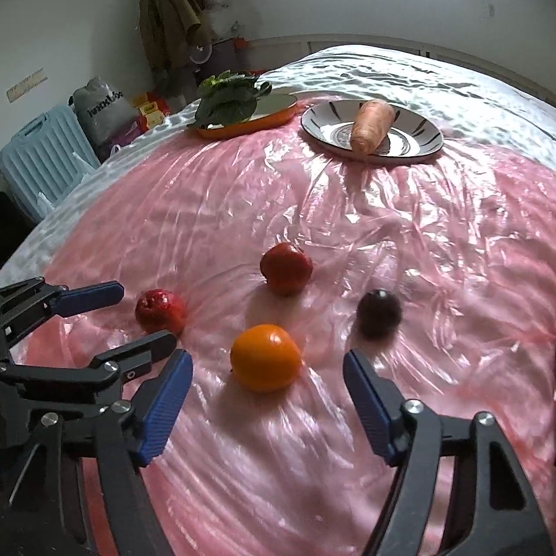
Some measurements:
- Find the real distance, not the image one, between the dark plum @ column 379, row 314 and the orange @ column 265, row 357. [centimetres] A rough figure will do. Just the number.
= 7
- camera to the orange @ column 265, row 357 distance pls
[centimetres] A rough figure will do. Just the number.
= 13
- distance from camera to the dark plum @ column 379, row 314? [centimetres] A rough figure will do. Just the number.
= 14
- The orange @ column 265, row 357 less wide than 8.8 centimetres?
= Yes
